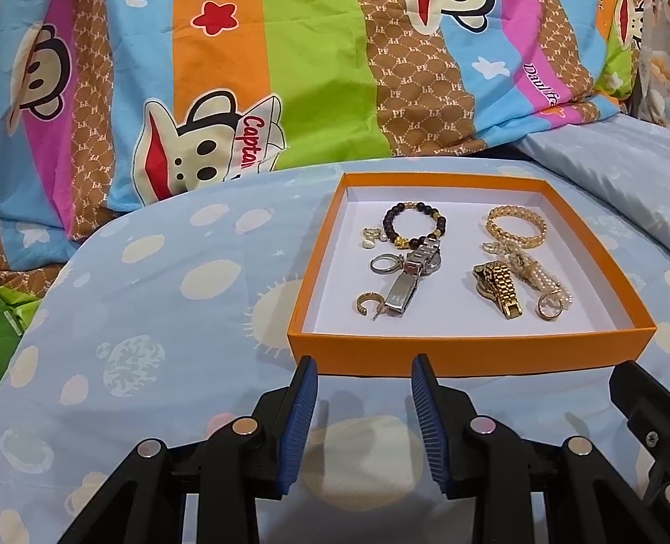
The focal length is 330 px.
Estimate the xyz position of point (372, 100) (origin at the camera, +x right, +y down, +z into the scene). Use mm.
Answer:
(48, -238, 414)

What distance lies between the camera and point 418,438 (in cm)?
13.2

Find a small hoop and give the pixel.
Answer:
[366, 302]

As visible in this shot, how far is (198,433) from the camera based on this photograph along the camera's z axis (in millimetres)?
144

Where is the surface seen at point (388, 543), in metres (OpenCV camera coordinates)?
(0.018, 0.106, 0.096)

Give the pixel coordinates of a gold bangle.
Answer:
[515, 229]

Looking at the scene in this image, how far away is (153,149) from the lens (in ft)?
1.185

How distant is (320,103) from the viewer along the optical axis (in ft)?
1.311

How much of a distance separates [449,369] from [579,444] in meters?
0.094

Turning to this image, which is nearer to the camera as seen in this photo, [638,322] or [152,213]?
[638,322]

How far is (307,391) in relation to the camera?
0.102m

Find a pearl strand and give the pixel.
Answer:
(550, 288)

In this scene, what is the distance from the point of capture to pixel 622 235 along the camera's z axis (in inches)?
9.36

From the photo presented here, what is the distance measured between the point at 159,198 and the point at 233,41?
0.238m

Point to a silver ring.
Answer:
(381, 264)

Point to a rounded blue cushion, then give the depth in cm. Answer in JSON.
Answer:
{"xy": [148, 358], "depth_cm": 18.6}

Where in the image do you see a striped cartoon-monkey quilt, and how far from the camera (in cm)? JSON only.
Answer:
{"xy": [255, 61], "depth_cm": 37.3}

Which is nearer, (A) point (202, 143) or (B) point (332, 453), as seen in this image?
(B) point (332, 453)

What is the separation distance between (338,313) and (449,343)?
0.262ft

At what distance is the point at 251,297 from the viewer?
0.729ft

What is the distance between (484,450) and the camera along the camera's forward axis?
6.4 centimetres

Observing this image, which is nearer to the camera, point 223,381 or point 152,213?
point 223,381

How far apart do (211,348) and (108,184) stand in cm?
34.8
